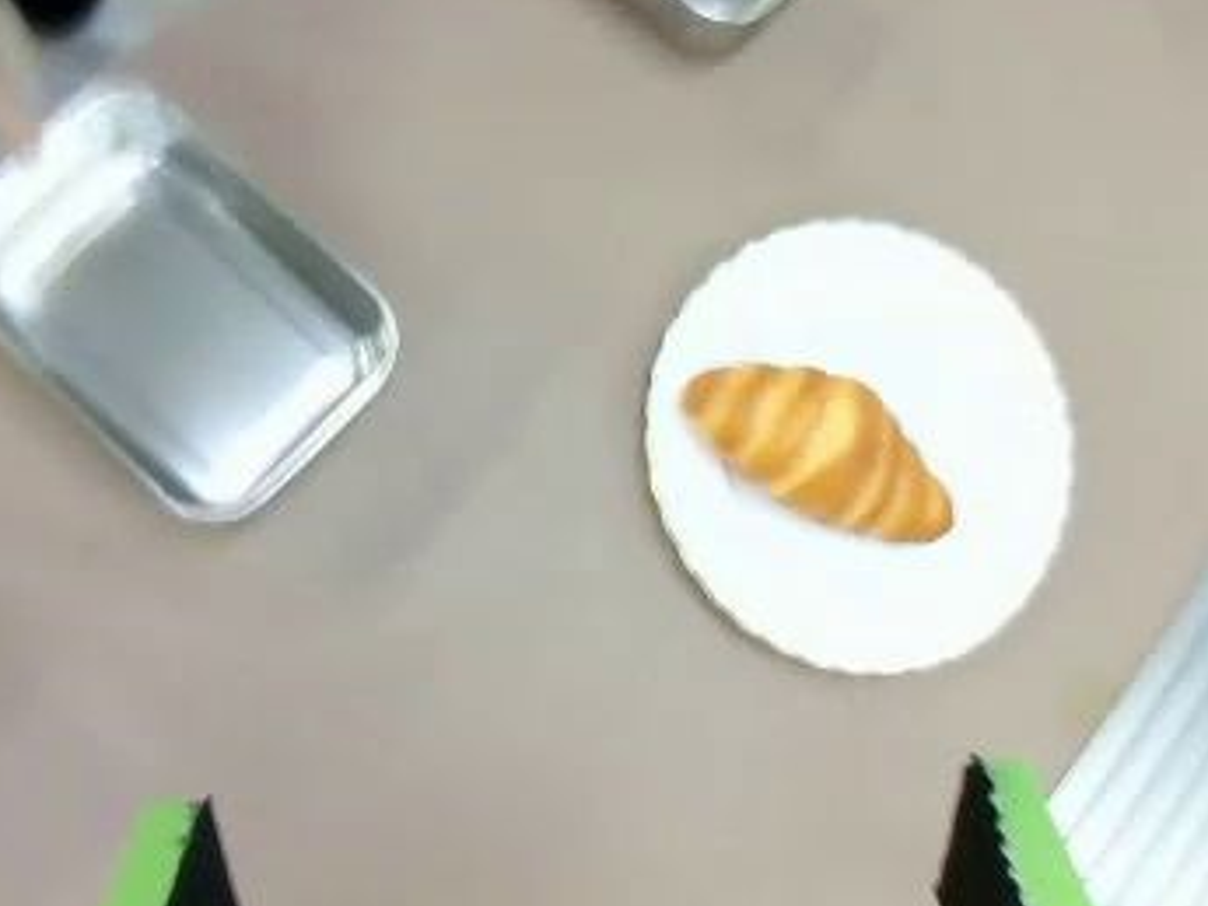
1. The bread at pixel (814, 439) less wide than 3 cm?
nope
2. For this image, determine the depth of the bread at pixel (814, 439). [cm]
56.0 cm
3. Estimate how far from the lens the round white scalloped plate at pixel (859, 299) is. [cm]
61.0 cm
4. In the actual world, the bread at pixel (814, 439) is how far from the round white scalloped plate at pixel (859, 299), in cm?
9.5 cm
